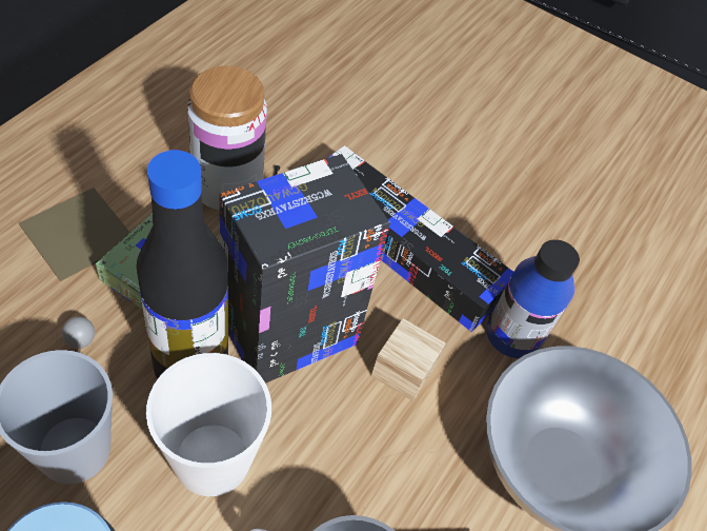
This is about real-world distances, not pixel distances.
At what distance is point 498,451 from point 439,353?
8.5 centimetres

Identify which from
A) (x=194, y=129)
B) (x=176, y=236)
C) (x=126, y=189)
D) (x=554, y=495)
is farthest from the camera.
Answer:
(x=126, y=189)

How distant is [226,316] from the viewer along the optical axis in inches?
22.10

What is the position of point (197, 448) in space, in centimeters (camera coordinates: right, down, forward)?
(-11.7, 13.7, 58.2)

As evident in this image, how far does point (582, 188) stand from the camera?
795 mm

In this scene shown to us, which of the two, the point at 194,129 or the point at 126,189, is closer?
the point at 194,129

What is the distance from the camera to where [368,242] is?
1.737 feet

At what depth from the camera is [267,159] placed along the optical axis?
30.06 inches

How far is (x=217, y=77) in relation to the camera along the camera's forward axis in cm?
64.3

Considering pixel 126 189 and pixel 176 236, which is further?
pixel 126 189

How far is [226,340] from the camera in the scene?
589 mm

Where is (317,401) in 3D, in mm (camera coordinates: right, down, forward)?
(-29, 109, 622)

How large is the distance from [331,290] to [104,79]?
1.318 feet

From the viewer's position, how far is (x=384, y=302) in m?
0.684

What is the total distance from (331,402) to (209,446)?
102mm

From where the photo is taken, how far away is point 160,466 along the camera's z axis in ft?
1.886

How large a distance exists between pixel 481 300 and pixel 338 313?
0.429ft
